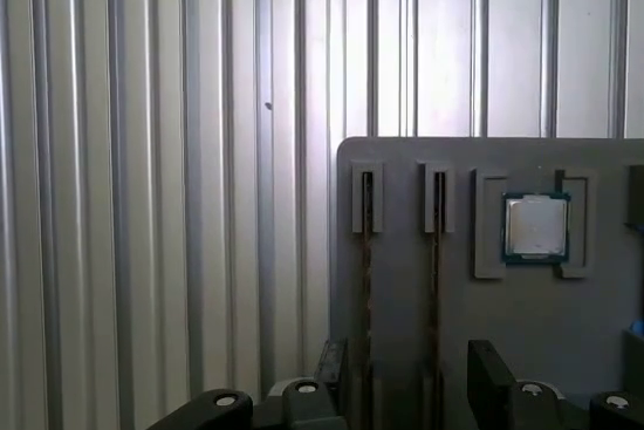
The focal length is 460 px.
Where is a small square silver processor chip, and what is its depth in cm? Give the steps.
Position in the image: (534, 216)
Opposite edges: (536, 195), (536, 260)
Span in the image = 260 - 195 = 65 px
Real span ≈ 3.5 cm
Distance = focal length × real span / span in the image = 460 × 3.5 / 65 = 24.8 cm
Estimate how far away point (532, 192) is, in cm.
24.8
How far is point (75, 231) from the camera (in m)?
0.25
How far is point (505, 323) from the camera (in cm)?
25.6
